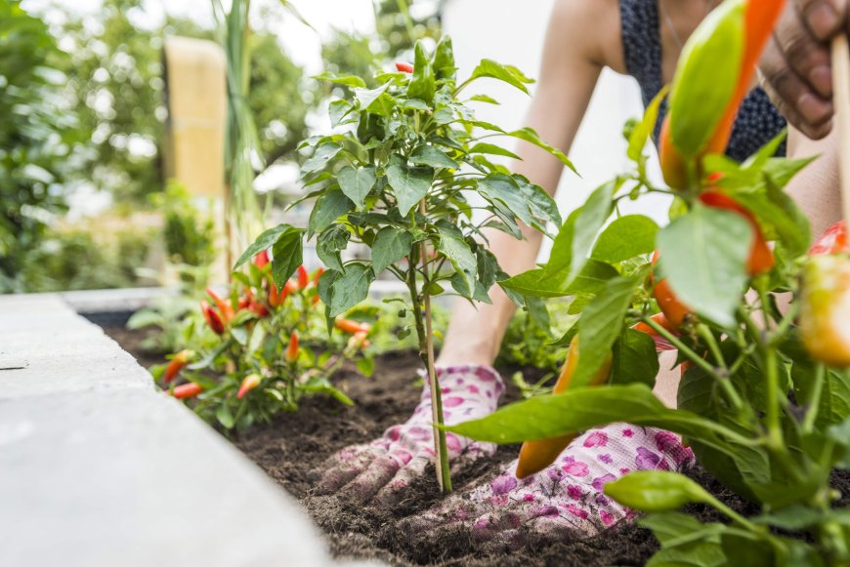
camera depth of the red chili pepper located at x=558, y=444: 51.7 cm
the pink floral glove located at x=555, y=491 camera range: 60.6 cm
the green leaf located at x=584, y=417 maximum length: 12.0 cm
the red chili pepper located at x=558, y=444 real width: 2.7 cm
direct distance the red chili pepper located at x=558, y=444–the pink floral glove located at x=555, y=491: 10.1 cm
